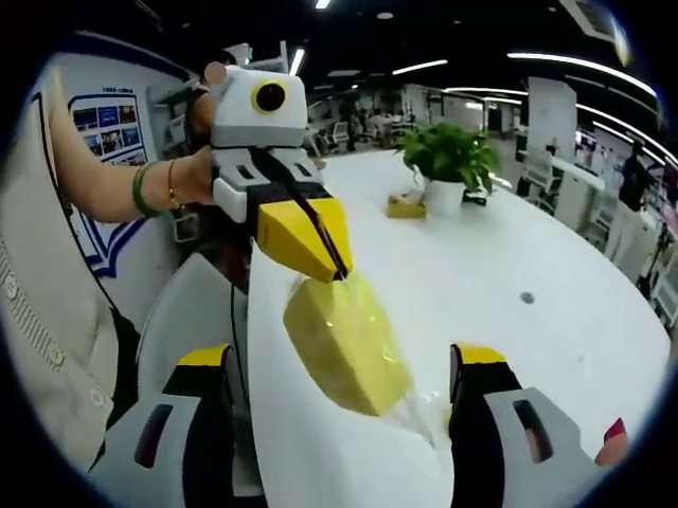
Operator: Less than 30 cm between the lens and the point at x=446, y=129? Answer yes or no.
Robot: No
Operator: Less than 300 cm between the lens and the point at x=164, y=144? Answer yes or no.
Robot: Yes
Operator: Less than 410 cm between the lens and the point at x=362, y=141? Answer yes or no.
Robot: No
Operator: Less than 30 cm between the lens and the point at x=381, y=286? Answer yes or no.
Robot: No
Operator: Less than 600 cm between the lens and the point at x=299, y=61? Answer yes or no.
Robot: Yes
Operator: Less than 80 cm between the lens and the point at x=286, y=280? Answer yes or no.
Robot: Yes
